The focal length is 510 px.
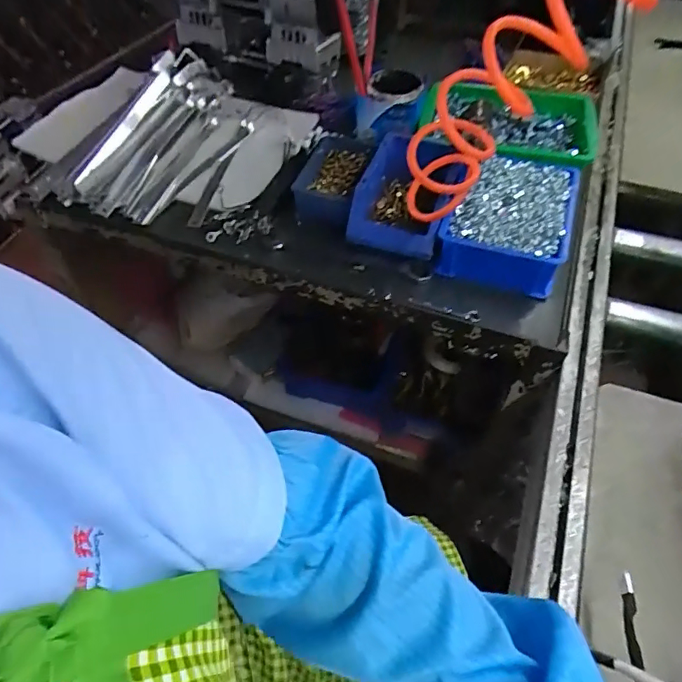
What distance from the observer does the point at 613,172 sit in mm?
792

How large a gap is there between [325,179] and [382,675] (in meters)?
0.641

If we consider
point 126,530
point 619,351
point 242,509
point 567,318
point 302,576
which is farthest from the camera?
point 619,351

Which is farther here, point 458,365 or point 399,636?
point 458,365

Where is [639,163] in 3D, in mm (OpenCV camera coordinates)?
(640, -380, 1095)

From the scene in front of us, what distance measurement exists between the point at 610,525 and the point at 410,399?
52.6 centimetres

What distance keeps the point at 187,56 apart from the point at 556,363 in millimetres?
728

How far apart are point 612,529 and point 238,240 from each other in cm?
55.1

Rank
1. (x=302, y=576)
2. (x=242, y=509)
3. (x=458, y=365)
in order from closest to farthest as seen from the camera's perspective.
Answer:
(x=242, y=509) < (x=302, y=576) < (x=458, y=365)

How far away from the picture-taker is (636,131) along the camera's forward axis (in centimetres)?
106.7

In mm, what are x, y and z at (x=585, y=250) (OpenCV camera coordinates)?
(332, -124, 695)

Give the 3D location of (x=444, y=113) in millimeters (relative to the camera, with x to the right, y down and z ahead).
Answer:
(97, -213, 478)

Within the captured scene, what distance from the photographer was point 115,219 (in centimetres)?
71.3

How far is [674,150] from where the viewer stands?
104.3 cm

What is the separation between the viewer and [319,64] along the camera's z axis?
89.9 centimetres

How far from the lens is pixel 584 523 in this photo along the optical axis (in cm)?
47.0

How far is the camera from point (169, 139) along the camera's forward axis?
74.0 cm

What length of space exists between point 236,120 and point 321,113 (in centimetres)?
14.9

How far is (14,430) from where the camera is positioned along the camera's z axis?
15.5 centimetres

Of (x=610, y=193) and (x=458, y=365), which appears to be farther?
(x=458, y=365)

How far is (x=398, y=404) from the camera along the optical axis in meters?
1.010

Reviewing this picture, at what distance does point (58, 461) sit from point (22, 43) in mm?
2816

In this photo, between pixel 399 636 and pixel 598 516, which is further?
pixel 598 516
